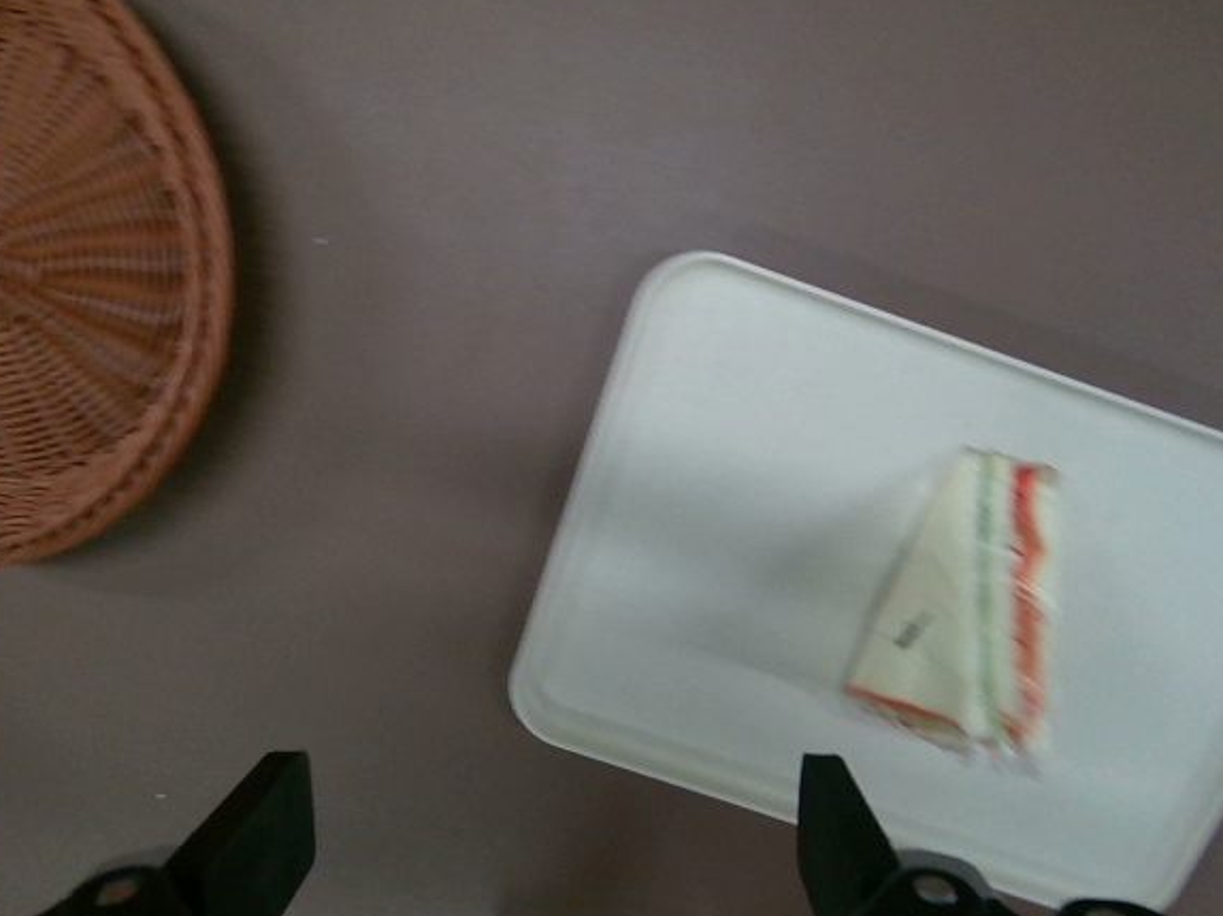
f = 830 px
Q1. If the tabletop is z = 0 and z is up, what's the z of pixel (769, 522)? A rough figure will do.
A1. 0.00 metres

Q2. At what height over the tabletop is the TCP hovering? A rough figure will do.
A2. 0.27 metres

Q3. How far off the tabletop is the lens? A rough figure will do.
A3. 0.41 metres

